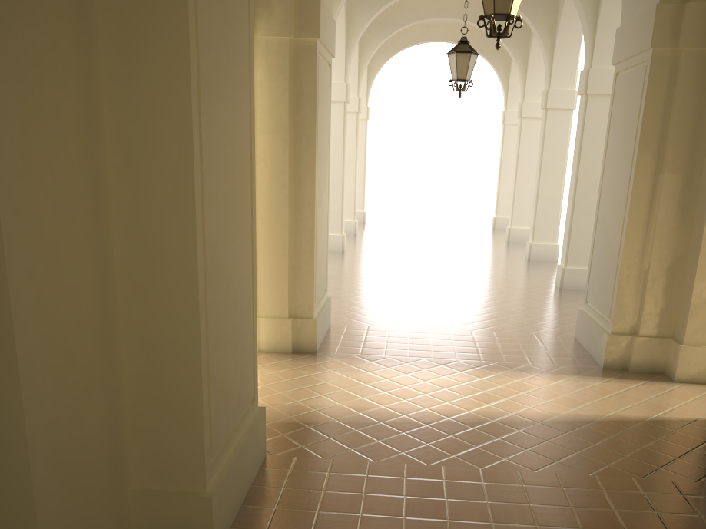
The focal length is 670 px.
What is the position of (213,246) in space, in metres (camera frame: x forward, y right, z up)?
(3.95, -0.80, 0.10)

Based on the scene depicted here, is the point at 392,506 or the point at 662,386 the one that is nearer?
the point at 392,506

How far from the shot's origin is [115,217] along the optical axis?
144 inches

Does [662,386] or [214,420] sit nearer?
[214,420]

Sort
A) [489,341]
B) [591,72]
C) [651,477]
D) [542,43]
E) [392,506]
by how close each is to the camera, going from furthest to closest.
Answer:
[542,43] → [591,72] → [489,341] → [651,477] → [392,506]

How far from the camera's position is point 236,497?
14.4 feet

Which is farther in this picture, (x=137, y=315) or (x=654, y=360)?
(x=654, y=360)

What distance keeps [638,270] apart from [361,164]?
682 inches

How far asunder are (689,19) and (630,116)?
3.71ft

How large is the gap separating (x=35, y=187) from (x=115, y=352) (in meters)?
1.10

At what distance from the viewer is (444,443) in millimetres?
5678

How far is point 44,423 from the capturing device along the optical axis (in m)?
2.94

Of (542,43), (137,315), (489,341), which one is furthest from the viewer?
(542,43)

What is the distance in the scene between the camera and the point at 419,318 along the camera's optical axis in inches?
407

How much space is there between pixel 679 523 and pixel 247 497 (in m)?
3.04

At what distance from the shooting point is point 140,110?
356 cm

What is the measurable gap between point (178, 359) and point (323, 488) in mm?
1713

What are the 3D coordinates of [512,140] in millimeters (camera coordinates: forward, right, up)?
(23989, 5497, 4213)

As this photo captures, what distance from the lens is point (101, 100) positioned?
139 inches

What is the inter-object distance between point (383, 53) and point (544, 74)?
6.25m

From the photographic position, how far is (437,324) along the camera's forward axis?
9.98m

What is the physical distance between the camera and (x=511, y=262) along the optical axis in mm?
16524

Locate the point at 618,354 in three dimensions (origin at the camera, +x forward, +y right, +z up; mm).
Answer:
(7987, 3203, -1076)
